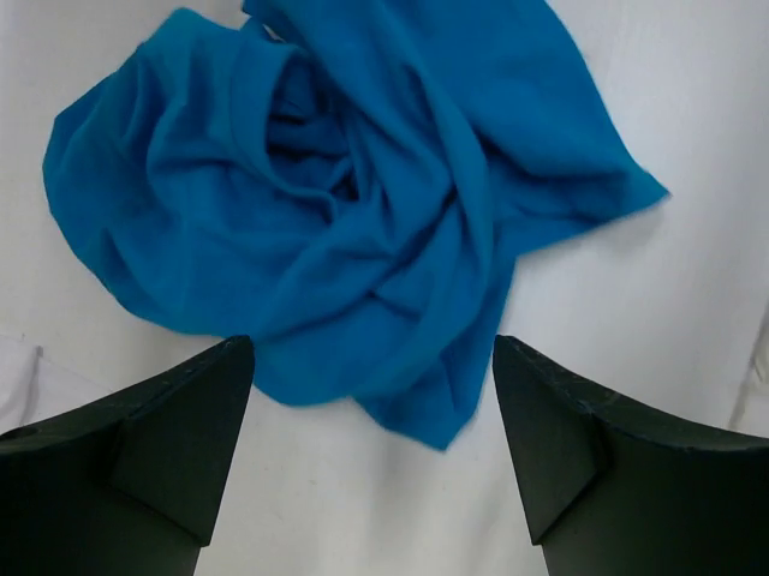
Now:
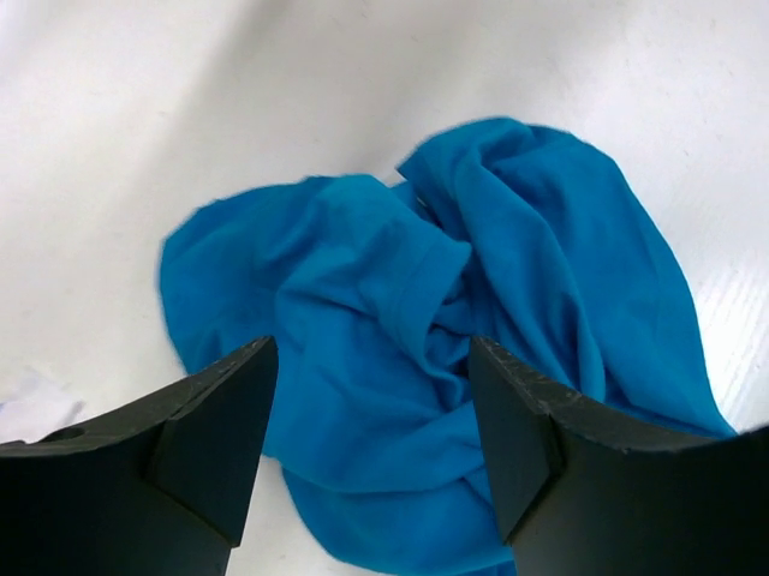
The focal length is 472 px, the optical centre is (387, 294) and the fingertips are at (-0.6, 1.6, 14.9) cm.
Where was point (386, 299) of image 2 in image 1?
[225, 130]
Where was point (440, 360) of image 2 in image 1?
[317, 184]
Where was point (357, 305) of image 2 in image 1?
[214, 154]
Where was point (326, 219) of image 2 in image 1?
[156, 75]
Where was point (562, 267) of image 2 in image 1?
[395, 35]
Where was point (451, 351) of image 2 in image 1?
[329, 171]
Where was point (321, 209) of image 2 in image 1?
[147, 67]
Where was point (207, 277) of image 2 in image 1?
[85, 184]
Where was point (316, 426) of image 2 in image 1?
[214, 284]
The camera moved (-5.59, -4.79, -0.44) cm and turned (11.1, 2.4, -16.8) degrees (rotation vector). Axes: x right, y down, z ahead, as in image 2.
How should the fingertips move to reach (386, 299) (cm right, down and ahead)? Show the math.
Same point in image 1: (225, 130)
Lens distortion: small
With the camera's turn undone = (225, 130) rotated by (-11.1, -2.4, 16.8) degrees = (252, 184)
Shift in x = 252 - 386 = -134 px
Pixels from centre = 252 - 387 = -135 px
Depth = (focal length · move right - pixels from centre · move ahead) / shift = (472 · (-5.59) - (-135) · (-0.44)) / (-134) = (-2638.48 - 59.4) / (-134) = -2697.88 / (-134) = 20.1 cm
Right of the camera = (x - centre x) · depth / focal length = (386 - 387) · 20.1 / 472 = 0.0 cm
Down from the camera = (y - centre y) · depth / focal length = (299 - 294) · 20.1 / 472 = 0.2 cm
From the fingertips = (right, down, depth) - fingertips = (0.0, 0.2, 20.1) - (-0.6, 1.6, 14.9) = (0.6, -1.4, 5.2) cm
Is that point where the fingertips would close? no
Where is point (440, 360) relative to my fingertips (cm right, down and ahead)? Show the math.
Same point in image 1: (317, 184)
Lens distortion: small
With the camera's turn undone = (317, 184) rotated by (-11.1, -2.4, 16.8) degrees = (320, 258)
Shift in x = 320 - 440 = -120 px
Pixels from centre = 320 - 387 = -67 px
Depth = (focal length · move right - pixels from centre · move ahead) / shift = (472 · (-5.59) - (-67) · (-0.44)) / (-120) = (-2638.48 - 29.48) / (-120) = -2667.96 / (-120) = 22.2 cm
Right of the camera = (x - centre x) · depth / focal length = (440 - 387) · 22.2 / 472 = 2.5 cm
Down from the camera = (y - centre y) · depth / focal length = (360 - 294) · 22.2 / 472 = 3.1 cm
From the fingertips = (right, down, depth) - fingertips = (2.5, 3.1, 22.2) - (-0.6, 1.6, 14.9) = (3.1, 1.5, 7.3) cm
Is that point where the fingertips would close? no
